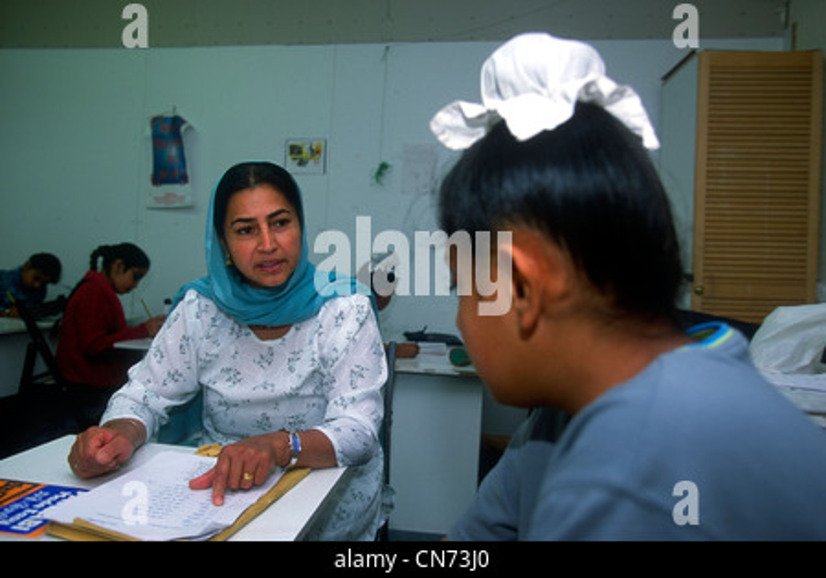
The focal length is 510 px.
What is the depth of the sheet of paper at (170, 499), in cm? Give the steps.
Edge pixels: (42, 515), (281, 472)
Physical size: about 35.5 cm
Size in the image = sqrt((281 - 42)^2 + (515 - 472)^2) = 243 px
Distance = focal length * physical size / size in the image = 510 * 35.5 / 243 = 74.5 cm
